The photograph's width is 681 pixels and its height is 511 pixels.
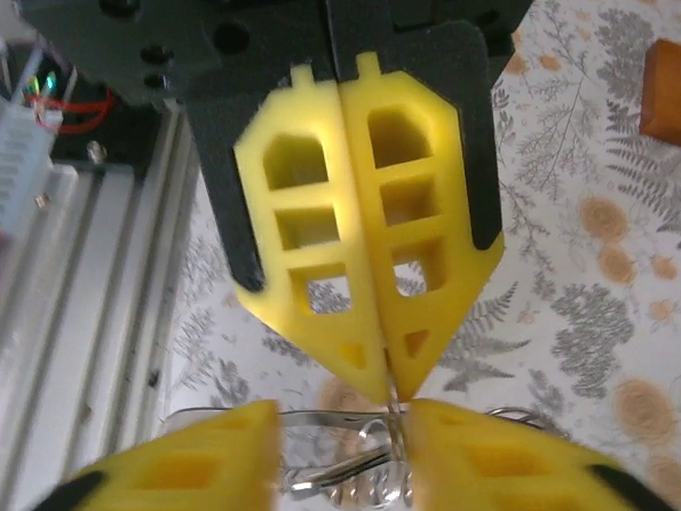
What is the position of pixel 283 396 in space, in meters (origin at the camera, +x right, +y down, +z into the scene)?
(-0.035, 0.087, 0.275)

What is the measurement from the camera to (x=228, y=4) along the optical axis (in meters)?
0.077

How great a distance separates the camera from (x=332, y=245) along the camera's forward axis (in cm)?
8.1

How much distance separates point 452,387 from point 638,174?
258 millimetres

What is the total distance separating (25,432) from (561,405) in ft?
1.065

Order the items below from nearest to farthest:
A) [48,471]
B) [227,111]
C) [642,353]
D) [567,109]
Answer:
[227,111]
[48,471]
[642,353]
[567,109]

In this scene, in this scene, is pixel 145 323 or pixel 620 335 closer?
pixel 145 323

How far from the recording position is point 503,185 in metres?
0.362

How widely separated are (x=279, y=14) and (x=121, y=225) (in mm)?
279

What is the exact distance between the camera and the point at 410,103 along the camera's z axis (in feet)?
0.254

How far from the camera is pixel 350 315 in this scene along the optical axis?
0.276ft

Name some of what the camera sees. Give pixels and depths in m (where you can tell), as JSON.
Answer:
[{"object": "keyring", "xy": [401, 442]}, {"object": "keys", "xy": [348, 473], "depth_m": 0.254}]

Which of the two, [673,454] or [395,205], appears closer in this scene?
[395,205]

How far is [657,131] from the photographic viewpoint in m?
0.395

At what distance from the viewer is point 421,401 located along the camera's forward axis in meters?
0.086

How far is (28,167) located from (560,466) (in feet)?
1.257

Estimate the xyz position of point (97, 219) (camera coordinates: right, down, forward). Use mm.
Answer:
(-172, -26, 314)

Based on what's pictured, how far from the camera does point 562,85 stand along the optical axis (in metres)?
0.420
